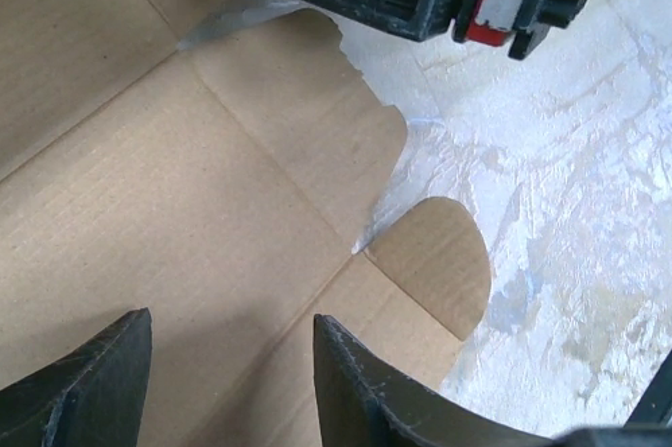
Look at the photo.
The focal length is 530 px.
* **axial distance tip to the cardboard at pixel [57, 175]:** 33 millimetres
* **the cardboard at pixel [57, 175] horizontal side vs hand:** left
